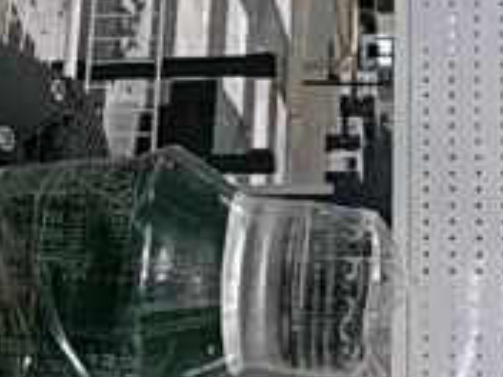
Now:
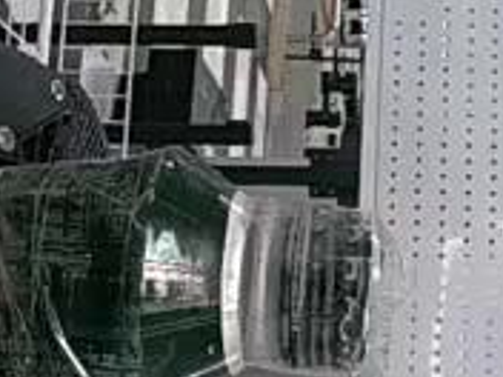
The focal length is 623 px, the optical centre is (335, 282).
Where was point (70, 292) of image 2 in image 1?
moved
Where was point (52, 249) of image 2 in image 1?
moved
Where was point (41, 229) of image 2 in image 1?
moved
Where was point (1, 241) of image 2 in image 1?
moved
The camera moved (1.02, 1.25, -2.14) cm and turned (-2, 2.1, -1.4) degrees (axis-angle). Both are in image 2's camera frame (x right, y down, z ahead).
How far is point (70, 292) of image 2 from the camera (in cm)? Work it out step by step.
Match in image 1: it moved, so can't triangulate
Depth: about 11.5 cm
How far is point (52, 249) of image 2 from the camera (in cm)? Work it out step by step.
Match in image 1: it moved, so can't triangulate
Depth: about 11.5 cm
